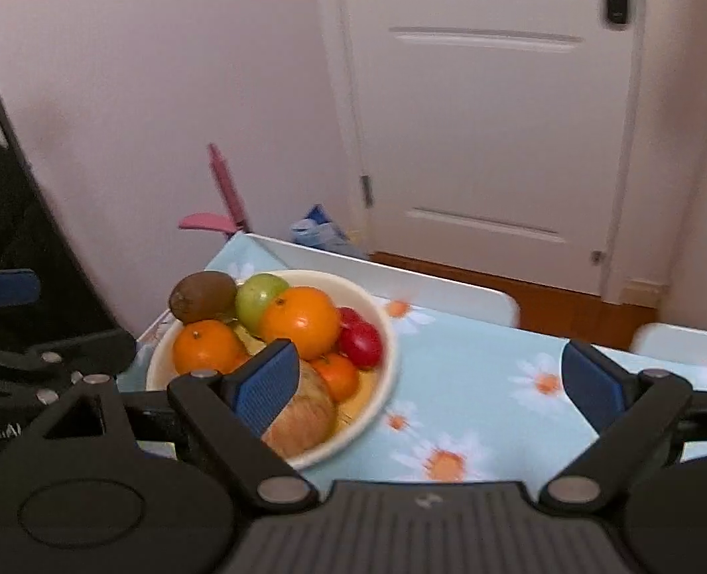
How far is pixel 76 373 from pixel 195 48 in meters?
0.918

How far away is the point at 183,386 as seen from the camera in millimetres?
92

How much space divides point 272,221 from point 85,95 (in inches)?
25.16

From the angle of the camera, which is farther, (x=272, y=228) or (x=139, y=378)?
(x=272, y=228)

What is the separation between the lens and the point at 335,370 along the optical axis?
351mm

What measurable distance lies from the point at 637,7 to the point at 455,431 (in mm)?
984

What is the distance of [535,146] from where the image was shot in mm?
1158

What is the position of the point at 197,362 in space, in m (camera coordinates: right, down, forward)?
(-0.120, 0.060, 0.364)

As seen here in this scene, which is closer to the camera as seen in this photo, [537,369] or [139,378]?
[537,369]

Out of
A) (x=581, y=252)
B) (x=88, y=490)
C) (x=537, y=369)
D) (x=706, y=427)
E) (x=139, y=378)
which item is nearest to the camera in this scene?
(x=88, y=490)

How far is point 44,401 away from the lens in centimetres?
12.4

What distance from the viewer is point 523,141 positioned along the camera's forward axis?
1167 mm

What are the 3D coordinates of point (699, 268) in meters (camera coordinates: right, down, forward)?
(0.719, -0.022, 0.853)

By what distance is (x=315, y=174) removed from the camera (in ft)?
4.574

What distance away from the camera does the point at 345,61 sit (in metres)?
1.262

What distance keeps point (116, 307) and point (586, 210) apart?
1158 mm

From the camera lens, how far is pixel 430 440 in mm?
334
